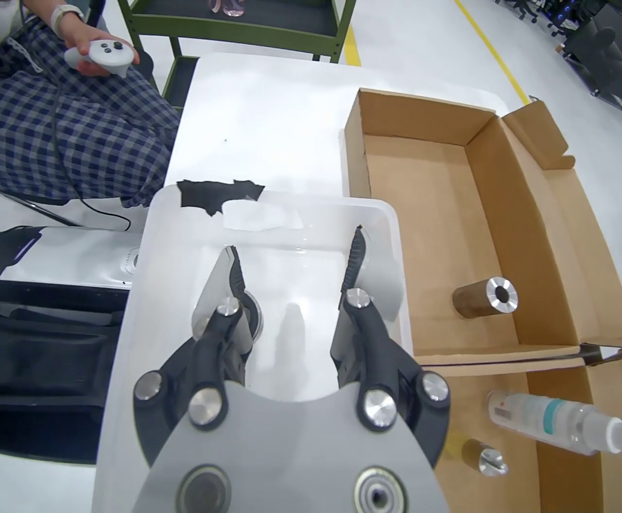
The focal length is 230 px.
Along the viewing direction, how far away is point x=267, y=85?
A. 15 inches
B. 28 inches
C. 55 inches

A

Point x=77, y=285 or point x=390, y=112: which one is farther away from the camera?
A. point x=390, y=112
B. point x=77, y=285

B

Judging from the image, how far is point x=339, y=117 from point x=123, y=202?
A. 47 inches
B. 28 inches
C. 79 inches
D. 17 inches

D

Distance of point x=339, y=117 from the lens?
A. 5 inches
B. 14 inches
C. 9 inches
D. 23 inches

B

